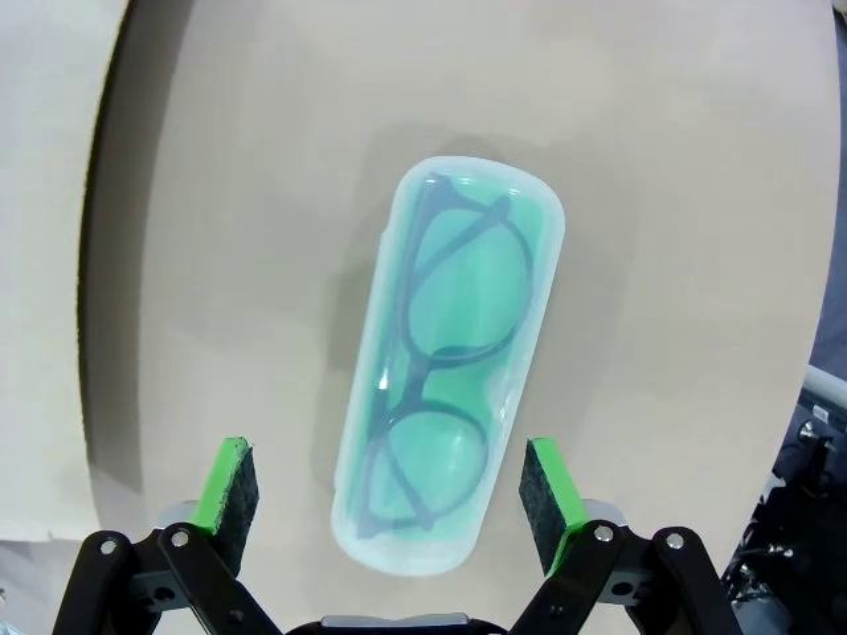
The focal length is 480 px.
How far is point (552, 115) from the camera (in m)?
0.174
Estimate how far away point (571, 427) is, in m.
0.200
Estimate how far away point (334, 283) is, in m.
0.188
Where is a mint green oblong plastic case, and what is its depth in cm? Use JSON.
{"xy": [474, 232], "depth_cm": 17.0}
